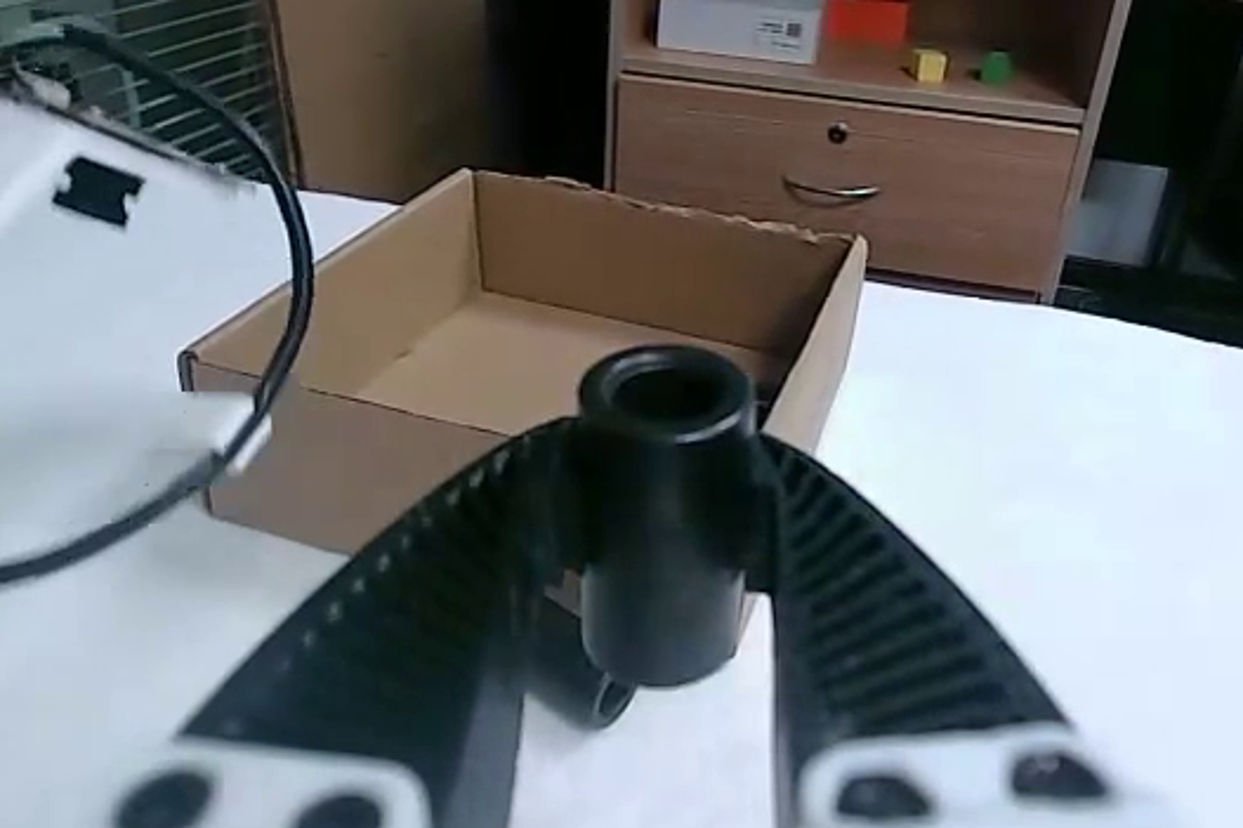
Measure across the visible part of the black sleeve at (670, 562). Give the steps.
Real span ≈ 4.7 cm
Edges: (669, 688), (674, 346)
Span in pixels = √((674 - 669)² + (688 - 346)²) = 342 px
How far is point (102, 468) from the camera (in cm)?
35.8
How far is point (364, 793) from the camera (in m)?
0.075
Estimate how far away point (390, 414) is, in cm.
30.0
